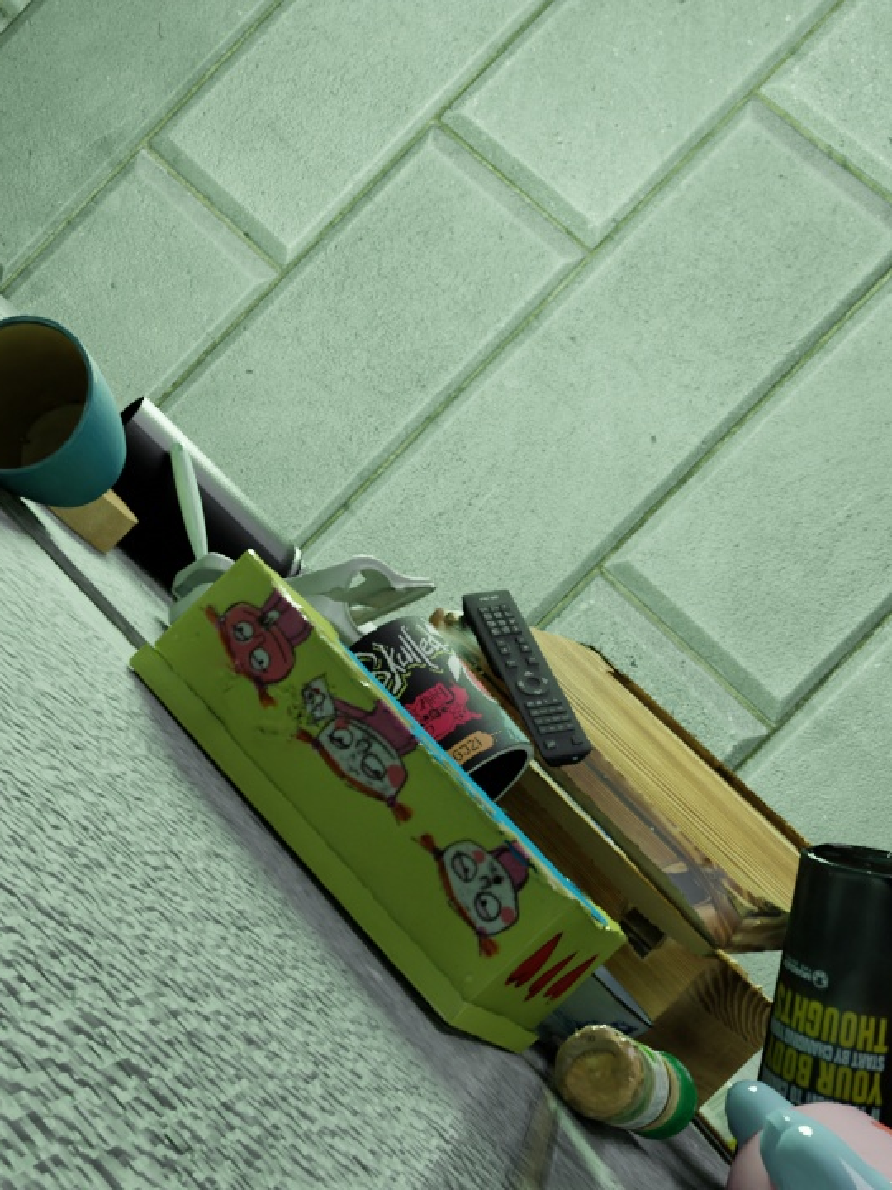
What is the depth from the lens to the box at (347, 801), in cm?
66.7
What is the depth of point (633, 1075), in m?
0.675
